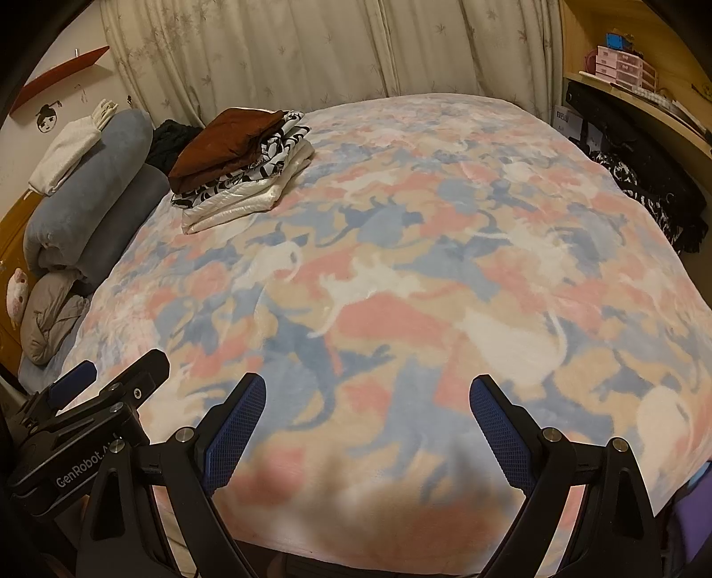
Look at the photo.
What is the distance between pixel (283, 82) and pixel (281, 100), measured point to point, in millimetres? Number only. 111
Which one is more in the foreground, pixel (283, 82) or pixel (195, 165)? pixel (195, 165)
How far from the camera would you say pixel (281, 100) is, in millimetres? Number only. 1176
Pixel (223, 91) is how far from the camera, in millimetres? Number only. 1062
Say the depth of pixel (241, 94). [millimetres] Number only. 1101
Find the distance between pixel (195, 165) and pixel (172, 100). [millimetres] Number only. 1216
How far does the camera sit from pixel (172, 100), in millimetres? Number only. 1016
